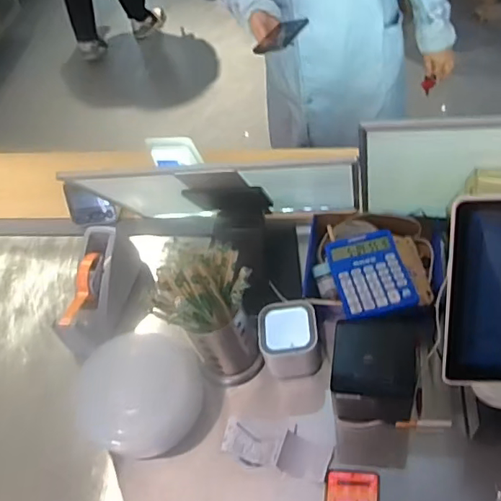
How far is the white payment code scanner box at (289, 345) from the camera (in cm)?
83.3
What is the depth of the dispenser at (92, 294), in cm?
92.2
